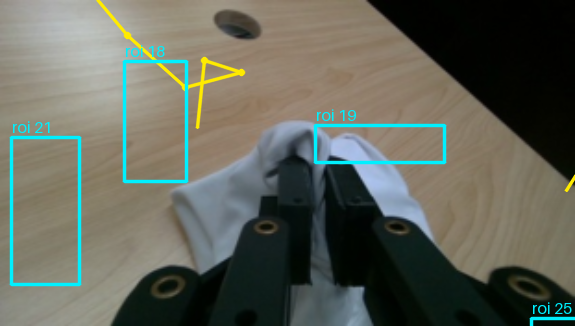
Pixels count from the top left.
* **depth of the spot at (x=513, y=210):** 279 mm.
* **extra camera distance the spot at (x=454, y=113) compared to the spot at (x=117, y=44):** 115 mm.
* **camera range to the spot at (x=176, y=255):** 158 mm.
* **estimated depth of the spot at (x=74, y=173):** 165 mm.
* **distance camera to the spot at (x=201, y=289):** 60 mm.
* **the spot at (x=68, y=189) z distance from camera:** 159 mm.
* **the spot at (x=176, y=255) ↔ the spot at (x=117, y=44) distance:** 178 mm.
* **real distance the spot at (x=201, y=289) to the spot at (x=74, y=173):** 149 mm.
